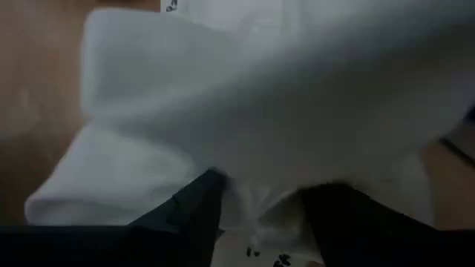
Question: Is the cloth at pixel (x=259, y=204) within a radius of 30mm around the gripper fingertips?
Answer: yes

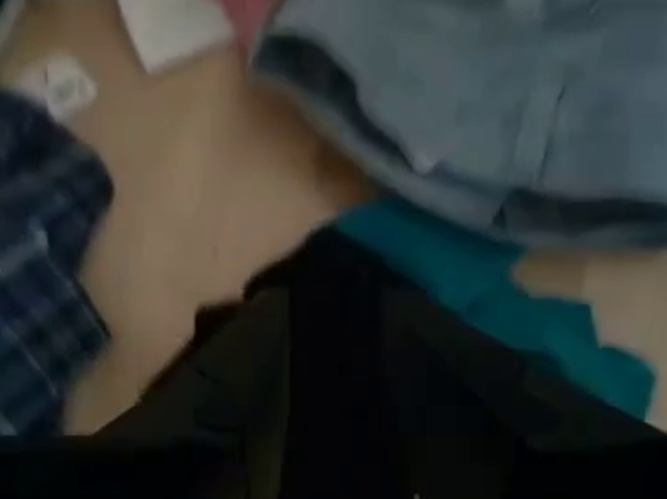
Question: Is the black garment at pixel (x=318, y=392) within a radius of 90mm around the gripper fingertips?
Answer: no

